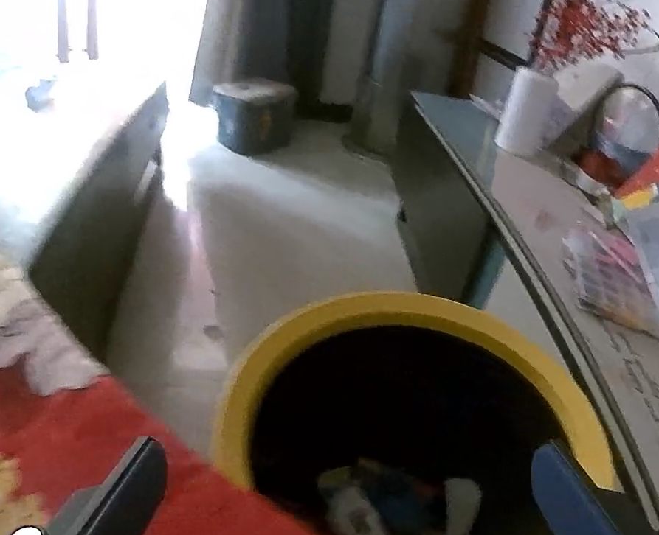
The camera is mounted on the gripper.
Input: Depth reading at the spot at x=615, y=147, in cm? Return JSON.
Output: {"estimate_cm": 85.7}
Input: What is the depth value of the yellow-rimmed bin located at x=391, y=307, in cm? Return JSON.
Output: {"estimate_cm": 36.1}
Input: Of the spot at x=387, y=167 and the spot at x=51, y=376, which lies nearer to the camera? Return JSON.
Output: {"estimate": "spot at x=51, y=376"}
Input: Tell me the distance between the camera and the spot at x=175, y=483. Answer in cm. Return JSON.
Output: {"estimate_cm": 16.3}
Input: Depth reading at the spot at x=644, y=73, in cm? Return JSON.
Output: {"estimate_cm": 76.1}
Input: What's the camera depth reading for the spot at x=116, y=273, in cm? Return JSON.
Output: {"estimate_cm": 99.3}
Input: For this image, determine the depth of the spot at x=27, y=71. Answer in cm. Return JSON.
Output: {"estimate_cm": 126.5}
